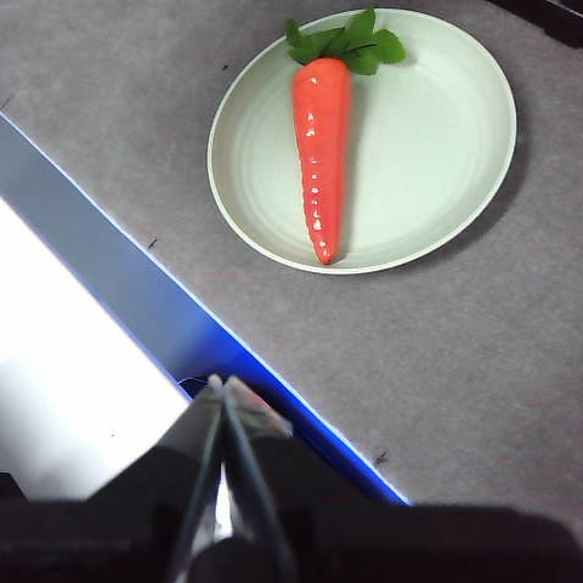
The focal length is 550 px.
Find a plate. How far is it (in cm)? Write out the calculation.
Location: (434, 135)
Edges: (212, 190), (512, 101)
Apparent size = sqrt((512 - 212)**2 + (190 - 101)**2) = 313 px
Real size ~ 19.5 cm
Depth = focal length * real size / apparent size = 550 * 19.5 / 313 = 34.3 cm
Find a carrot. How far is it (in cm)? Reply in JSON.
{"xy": [323, 151], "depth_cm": 35.8}
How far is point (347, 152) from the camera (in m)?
0.383
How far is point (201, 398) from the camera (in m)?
0.118
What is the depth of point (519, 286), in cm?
32.4
